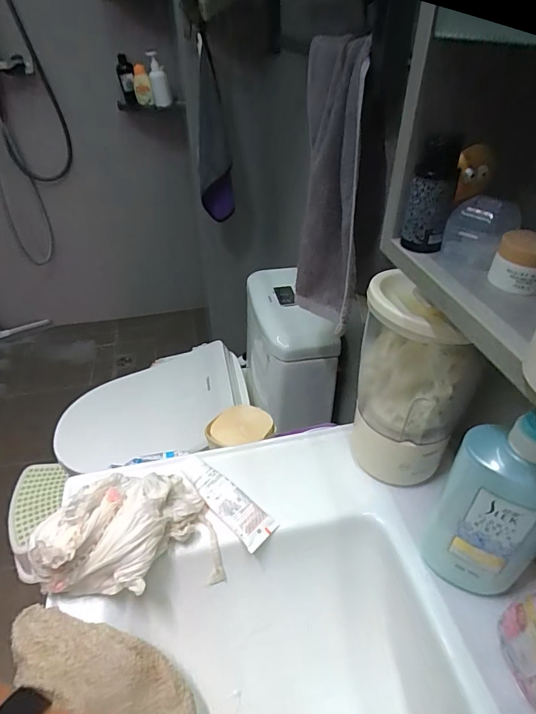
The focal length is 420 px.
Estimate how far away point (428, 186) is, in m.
0.324
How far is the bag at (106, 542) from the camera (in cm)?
45.1
